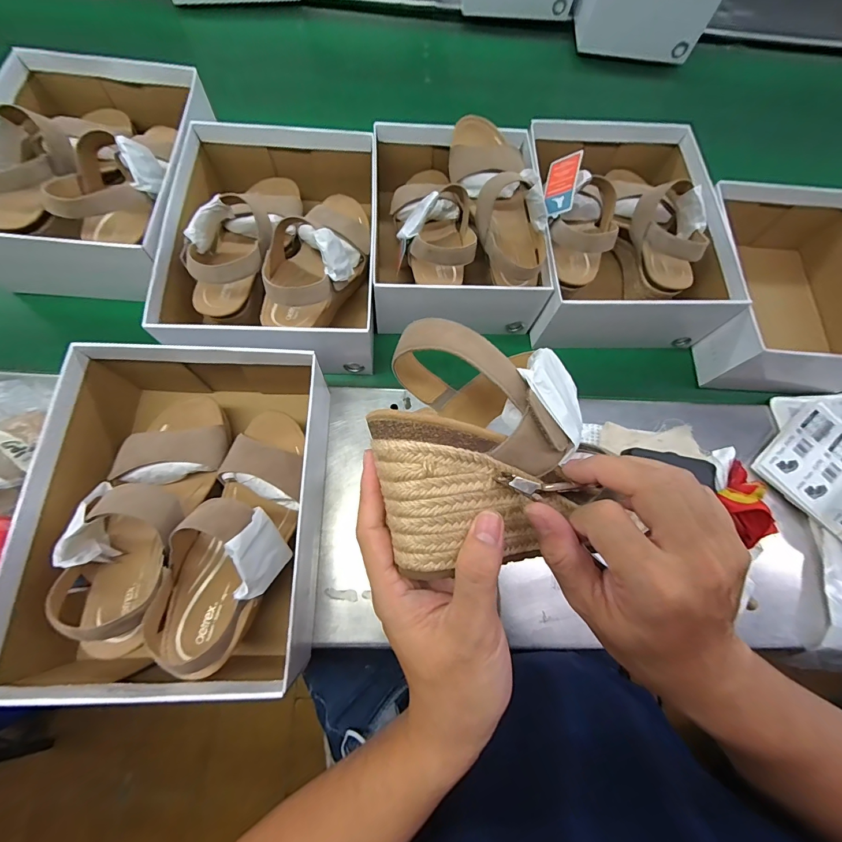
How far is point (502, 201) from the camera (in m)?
0.455
